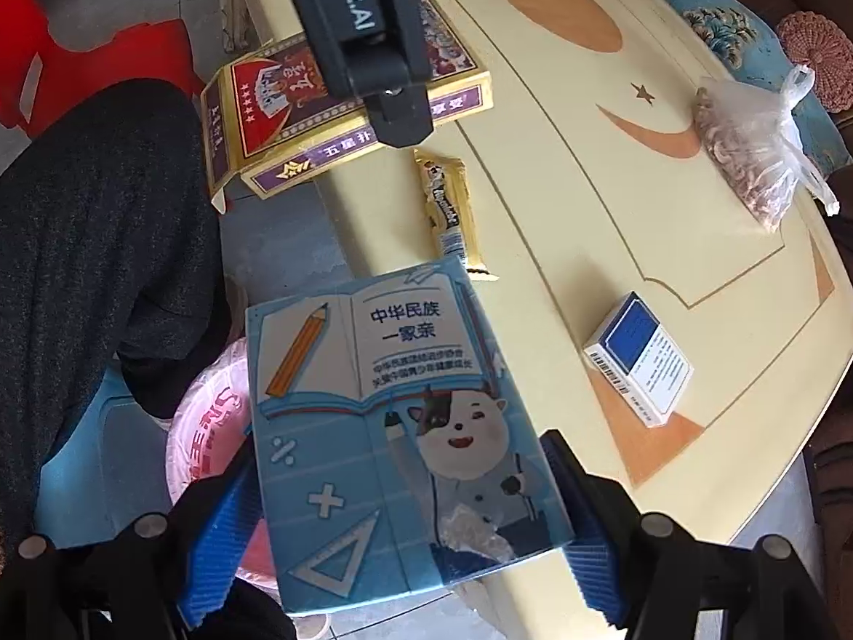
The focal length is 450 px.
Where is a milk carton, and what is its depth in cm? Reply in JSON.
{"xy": [403, 450], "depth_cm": 9.3}
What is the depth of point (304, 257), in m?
0.790
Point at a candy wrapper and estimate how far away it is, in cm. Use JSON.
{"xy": [450, 201], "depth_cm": 29.6}
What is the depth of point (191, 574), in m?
0.065
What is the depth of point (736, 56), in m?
0.780
